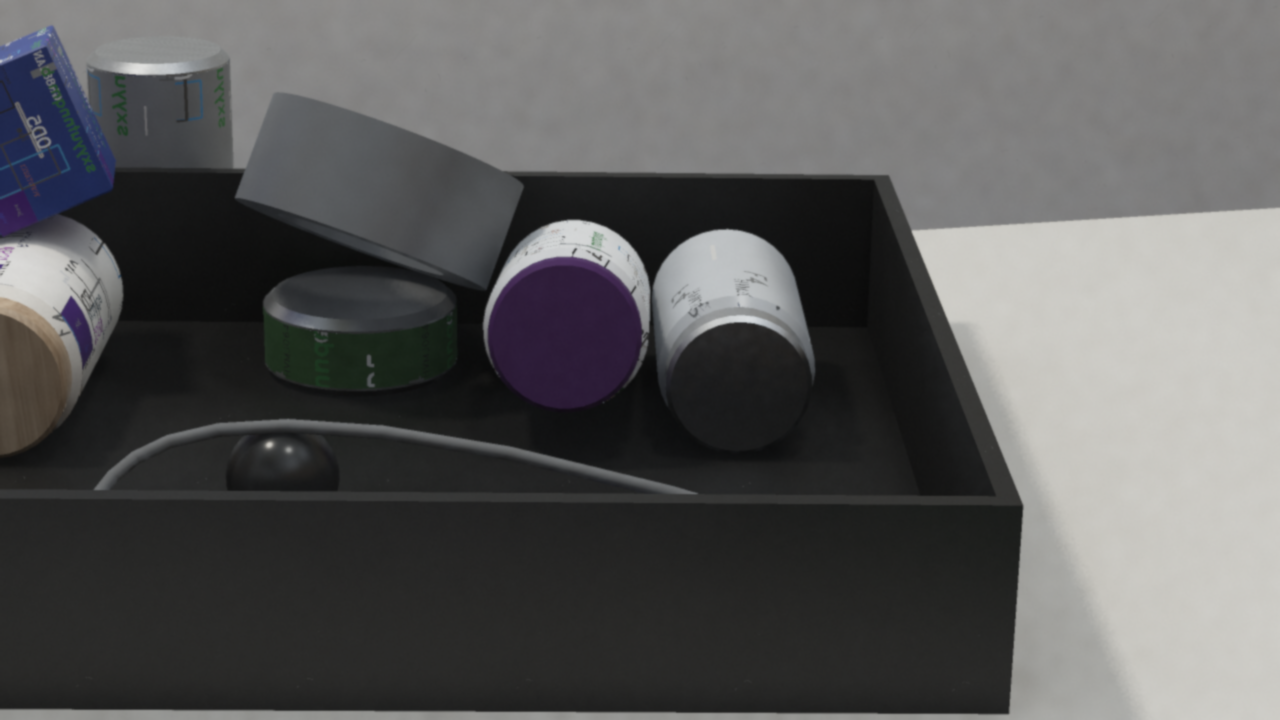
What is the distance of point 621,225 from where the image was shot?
1244 millimetres

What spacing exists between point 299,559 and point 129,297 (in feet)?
1.35

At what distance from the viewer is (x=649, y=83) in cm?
172.3

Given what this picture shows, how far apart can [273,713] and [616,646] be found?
0.378 feet

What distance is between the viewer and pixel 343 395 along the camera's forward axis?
1162mm

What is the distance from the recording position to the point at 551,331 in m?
1.07

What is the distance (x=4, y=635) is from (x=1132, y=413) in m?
0.52

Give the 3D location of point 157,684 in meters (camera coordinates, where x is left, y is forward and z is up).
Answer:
(0.158, 0.883, -0.107)

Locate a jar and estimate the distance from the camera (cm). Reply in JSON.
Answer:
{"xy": [569, 317], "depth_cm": 107.2}

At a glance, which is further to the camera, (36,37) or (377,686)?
(36,37)

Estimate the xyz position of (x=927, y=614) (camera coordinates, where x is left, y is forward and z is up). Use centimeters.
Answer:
(-9.4, 88.1, -8.3)

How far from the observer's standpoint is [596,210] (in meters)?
1.24

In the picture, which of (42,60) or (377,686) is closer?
(377,686)

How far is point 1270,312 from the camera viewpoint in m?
1.30

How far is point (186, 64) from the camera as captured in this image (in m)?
1.23

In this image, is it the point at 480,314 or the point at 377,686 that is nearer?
the point at 377,686

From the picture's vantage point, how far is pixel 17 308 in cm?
106.4

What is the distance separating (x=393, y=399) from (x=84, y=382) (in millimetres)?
135
